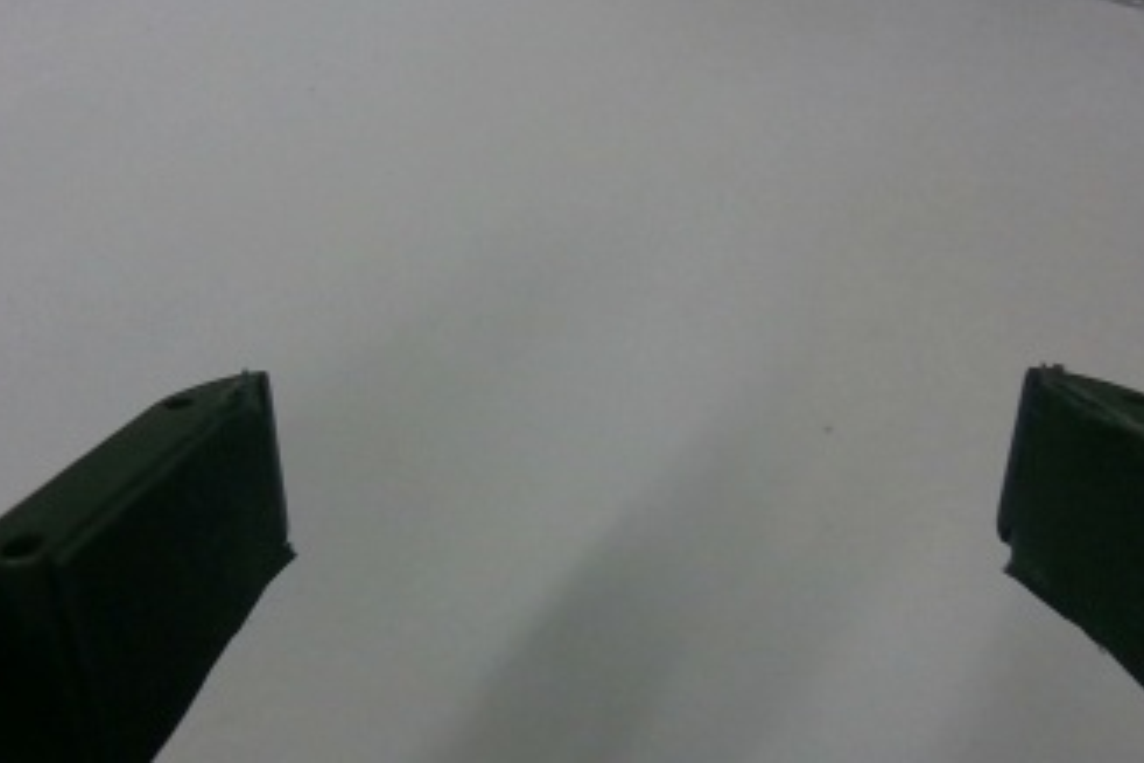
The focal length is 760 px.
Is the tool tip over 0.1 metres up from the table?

No.

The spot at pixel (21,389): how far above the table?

~0.000 metres.

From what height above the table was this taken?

~0.160 metres.

